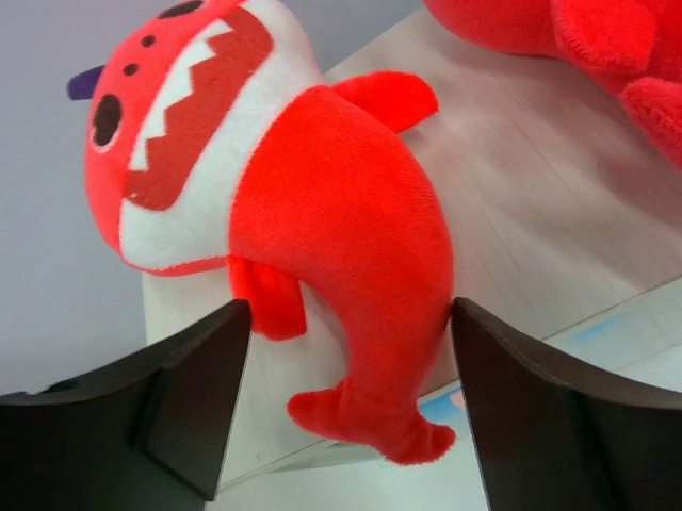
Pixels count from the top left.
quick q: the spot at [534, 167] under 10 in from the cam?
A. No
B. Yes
B

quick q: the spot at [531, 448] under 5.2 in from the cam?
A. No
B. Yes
B

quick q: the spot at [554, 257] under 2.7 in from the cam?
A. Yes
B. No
B

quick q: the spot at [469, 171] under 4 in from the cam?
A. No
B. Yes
A

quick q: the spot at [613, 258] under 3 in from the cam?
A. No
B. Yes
A

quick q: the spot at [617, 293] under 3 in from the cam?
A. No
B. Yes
A

